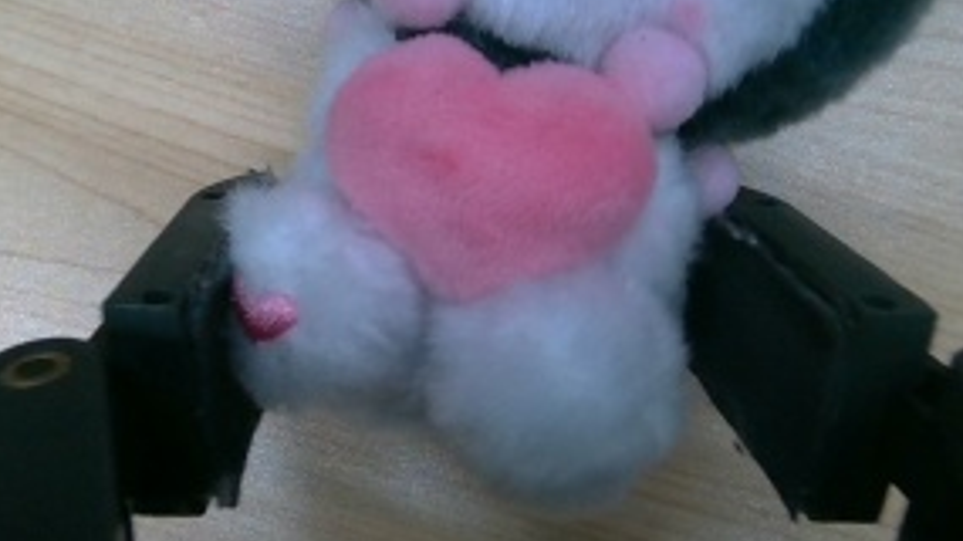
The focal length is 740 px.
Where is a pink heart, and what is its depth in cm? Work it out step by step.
Position in the image: (495, 163)
Edge pixels: (395, 241), (579, 71)
Apparent size = √((579 − 395)² + (241 − 71)²) = 251 px
True size ≈ 2.2 cm
Distance from the camera = focal length × true size / apparent size = 740 × 2.2 / 251 = 6.5 cm
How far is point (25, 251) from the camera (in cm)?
11.8
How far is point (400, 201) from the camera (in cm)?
6.5
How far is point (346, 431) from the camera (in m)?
0.11
